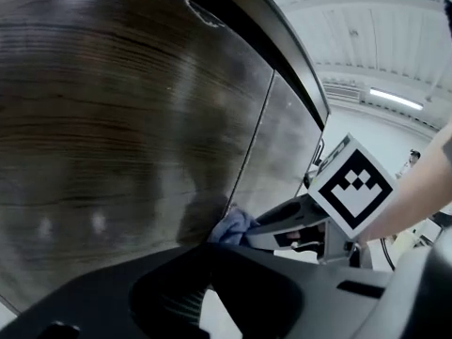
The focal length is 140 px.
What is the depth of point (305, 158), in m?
0.383
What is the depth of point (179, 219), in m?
0.188
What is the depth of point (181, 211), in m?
0.184
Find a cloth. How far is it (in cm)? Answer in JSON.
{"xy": [232, 224], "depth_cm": 20.6}
